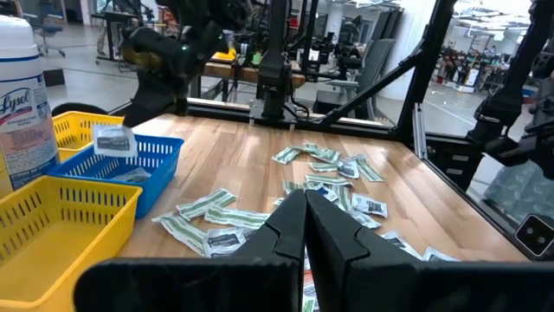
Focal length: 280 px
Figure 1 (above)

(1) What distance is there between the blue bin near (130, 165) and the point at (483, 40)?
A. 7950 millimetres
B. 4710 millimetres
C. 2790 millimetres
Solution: B
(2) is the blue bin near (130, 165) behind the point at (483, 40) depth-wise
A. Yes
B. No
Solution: B
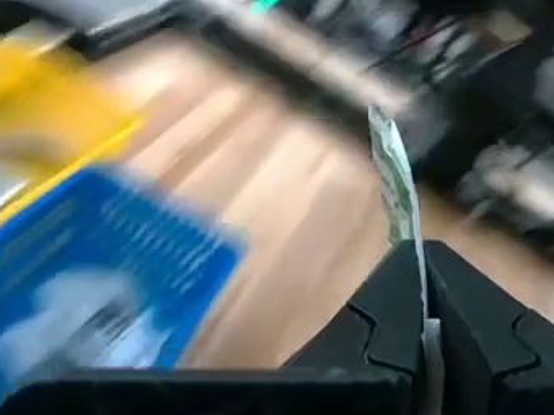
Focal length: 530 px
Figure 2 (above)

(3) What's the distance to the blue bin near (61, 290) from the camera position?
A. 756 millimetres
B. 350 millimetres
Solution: B
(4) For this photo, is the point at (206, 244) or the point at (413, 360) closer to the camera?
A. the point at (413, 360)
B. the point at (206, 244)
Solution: A
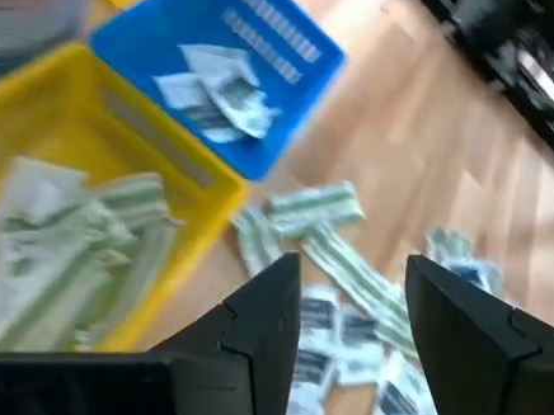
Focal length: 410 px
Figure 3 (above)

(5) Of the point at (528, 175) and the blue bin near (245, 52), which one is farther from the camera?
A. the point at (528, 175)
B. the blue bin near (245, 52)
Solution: A
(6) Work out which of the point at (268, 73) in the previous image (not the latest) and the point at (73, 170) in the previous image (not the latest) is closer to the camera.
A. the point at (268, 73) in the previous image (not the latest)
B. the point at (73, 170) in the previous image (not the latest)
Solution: B
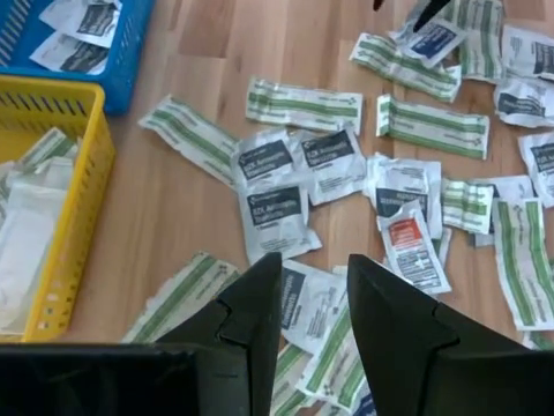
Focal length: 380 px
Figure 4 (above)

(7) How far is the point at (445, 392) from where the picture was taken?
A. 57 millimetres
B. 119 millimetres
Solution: A
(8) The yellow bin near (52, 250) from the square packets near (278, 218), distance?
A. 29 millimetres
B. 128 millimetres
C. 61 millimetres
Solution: B
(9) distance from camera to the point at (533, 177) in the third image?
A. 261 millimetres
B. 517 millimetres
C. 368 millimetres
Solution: B
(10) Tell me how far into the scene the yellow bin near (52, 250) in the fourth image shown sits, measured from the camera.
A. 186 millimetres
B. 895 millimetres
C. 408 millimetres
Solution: A
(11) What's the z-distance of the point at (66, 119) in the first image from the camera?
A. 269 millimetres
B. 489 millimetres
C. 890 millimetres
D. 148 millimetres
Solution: B
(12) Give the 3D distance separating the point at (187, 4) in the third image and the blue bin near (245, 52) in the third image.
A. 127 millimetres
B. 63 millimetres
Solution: B
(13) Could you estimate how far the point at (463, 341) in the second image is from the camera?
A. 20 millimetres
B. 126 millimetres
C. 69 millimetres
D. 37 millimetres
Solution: C
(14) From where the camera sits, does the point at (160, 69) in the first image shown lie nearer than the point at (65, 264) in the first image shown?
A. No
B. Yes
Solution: A
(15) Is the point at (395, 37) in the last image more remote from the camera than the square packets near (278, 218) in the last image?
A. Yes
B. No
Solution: A
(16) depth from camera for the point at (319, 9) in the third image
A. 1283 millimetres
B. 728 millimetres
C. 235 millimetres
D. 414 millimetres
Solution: D
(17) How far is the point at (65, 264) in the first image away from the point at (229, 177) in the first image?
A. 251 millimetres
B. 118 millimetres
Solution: A
